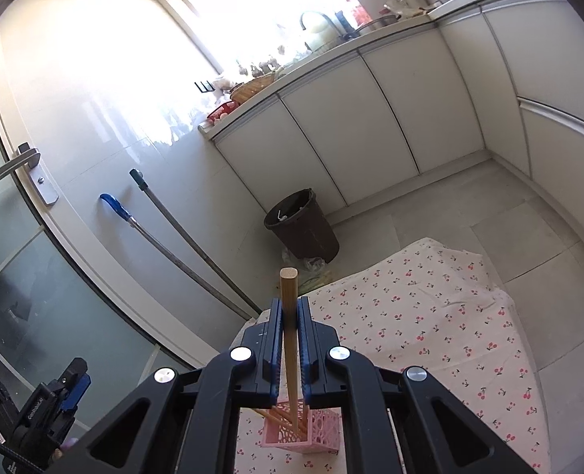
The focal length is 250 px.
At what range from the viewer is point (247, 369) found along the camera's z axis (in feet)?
0.231

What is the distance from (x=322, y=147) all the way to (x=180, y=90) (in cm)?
80.7

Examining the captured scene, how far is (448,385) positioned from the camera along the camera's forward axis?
0.256m

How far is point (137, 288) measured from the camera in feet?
1.511

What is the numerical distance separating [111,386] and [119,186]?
1.843 feet

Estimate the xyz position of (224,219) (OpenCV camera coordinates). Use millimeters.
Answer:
(-282, -73, 1013)

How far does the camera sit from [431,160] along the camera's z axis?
994 mm

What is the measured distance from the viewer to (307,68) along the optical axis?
857 millimetres

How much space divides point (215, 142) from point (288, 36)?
2.987ft

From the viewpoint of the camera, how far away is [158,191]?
750 millimetres

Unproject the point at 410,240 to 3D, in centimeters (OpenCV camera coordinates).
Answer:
(47.1, 1.2, 90.4)

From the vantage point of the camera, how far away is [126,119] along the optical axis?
0.689 meters

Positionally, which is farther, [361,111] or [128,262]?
[361,111]

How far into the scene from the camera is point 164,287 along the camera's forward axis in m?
0.637

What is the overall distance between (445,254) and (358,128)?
2.416ft

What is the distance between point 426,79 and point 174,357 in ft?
4.289

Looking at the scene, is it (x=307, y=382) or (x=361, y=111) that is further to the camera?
(x=361, y=111)

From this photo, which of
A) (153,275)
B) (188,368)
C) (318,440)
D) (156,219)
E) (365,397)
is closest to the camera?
(365,397)

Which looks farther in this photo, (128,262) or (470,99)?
(470,99)

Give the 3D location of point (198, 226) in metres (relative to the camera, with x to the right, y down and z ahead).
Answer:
(-0.345, -0.041, 0.863)

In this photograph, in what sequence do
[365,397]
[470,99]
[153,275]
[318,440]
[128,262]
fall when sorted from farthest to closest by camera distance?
[470,99]
[153,275]
[128,262]
[318,440]
[365,397]

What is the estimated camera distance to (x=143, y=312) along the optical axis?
447 mm

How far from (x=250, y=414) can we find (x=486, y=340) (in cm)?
45.5
